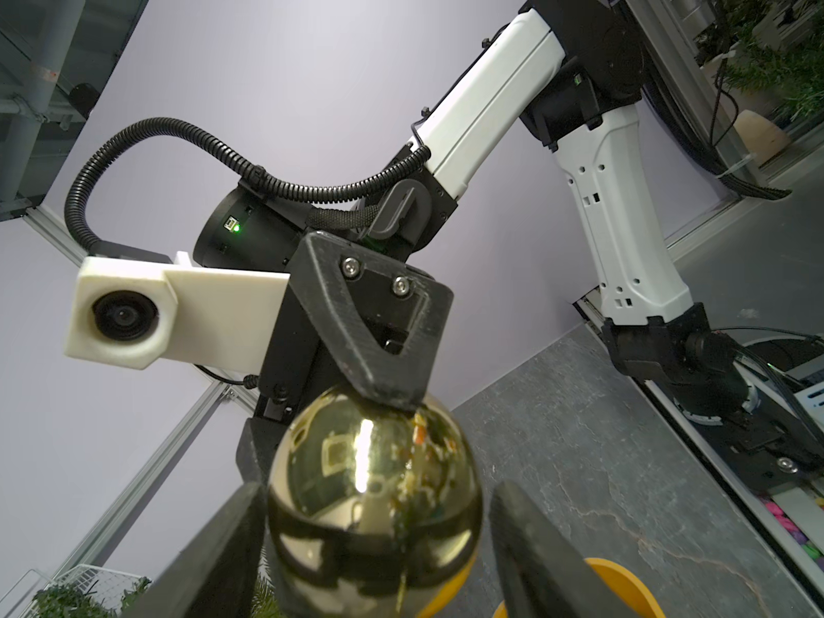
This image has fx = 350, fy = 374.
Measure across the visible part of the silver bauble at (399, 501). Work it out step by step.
Real size ≈ 5.3 cm
Edges: (268, 501), (482, 501)
Size in pixels = 482 − 268 = 214 px
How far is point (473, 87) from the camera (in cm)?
26.4
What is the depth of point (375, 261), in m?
0.138
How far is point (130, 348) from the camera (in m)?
0.128
